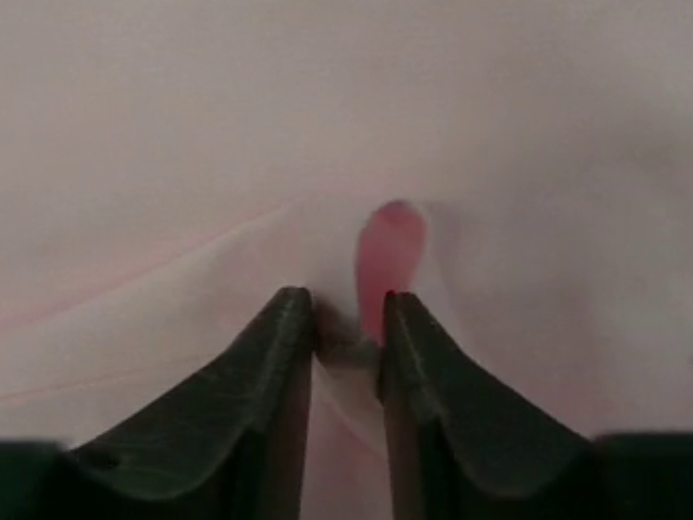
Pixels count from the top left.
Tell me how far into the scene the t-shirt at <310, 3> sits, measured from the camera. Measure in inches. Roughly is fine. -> ~7 in.
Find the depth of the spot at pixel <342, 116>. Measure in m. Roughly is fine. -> ~0.17 m.
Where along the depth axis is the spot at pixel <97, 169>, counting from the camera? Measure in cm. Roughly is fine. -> ~17 cm.
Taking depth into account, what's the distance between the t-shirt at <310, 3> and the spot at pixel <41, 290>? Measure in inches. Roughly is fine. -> ~3 in.
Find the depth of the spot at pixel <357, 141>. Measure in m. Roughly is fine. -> ~0.17 m.
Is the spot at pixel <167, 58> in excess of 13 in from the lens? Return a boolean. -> False
